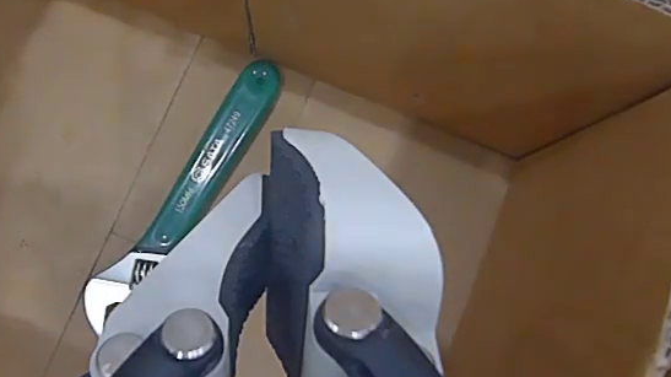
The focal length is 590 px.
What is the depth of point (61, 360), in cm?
28.6
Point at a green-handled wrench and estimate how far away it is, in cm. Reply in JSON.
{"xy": [258, 86], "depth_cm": 28.9}
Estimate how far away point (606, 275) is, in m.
0.164
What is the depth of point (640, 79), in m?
0.168
